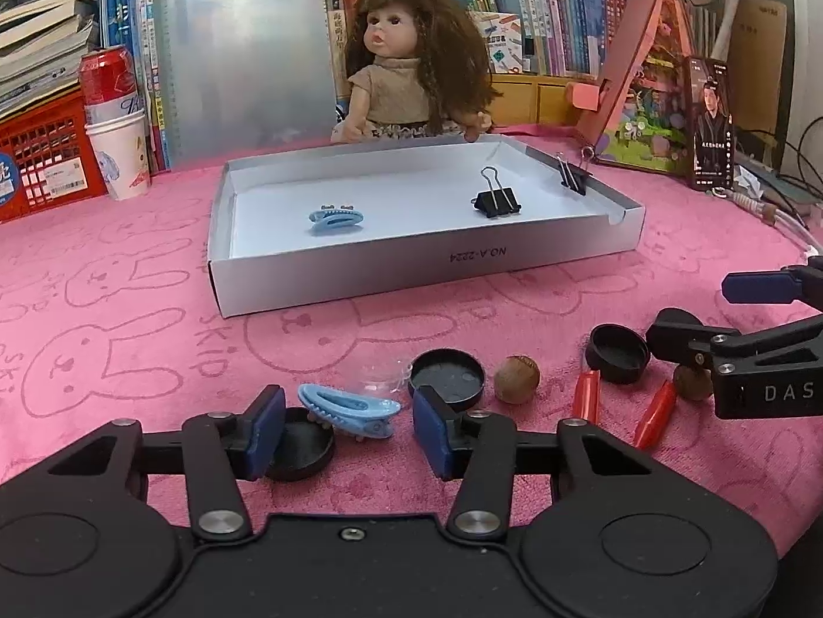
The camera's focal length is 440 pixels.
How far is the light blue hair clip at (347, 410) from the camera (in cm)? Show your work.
True span ≈ 1.5 cm
Opposite edges: (343, 431), (351, 392)
Apparent span = sqrt((351 - 343)^2 + (431 - 392)^2) = 40 px
Depth = focal length * true span / apparent span = 440 * 1.5 / 40 = 16.5 cm
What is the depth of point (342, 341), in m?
0.218
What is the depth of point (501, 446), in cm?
8.4
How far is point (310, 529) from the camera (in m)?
0.059
